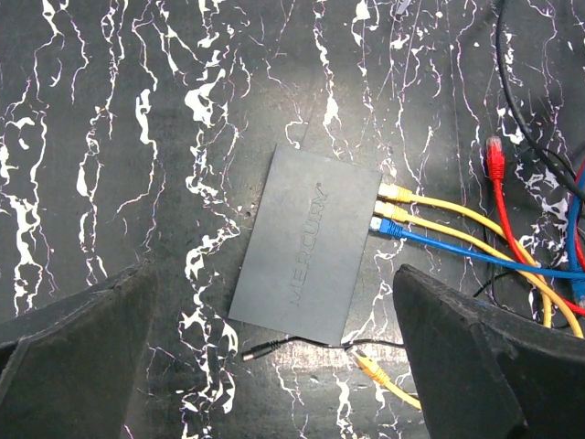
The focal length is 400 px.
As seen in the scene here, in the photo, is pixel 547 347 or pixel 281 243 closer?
pixel 547 347

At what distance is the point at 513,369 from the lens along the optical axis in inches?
2.97

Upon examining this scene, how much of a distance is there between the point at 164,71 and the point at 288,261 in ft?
0.70

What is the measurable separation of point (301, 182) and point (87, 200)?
0.20m

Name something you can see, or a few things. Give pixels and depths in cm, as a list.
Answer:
- blue plug (385, 227): 36.1 cm
- loose yellow plug (368, 366): 35.0 cm
- switch (308, 242): 34.4 cm
- loose red plug (494, 160): 38.4 cm
- small black barrel plug (255, 351): 35.2 cm

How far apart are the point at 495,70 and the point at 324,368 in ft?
1.12

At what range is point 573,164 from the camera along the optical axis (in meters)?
0.41

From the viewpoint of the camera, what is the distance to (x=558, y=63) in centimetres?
41.5

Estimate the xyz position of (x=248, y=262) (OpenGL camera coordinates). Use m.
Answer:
(-0.038, -0.037, -0.337)

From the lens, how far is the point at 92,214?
0.35 meters

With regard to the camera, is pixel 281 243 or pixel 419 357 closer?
pixel 419 357

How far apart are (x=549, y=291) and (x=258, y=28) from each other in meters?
0.37

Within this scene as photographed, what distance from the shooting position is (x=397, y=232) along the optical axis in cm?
36.3

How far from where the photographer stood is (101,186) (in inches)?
13.99

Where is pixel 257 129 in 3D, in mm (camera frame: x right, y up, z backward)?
(-34, 85, -375)

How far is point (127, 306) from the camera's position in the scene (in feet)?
0.39

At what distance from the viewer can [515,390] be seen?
7.5cm

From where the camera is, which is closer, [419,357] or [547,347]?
[547,347]
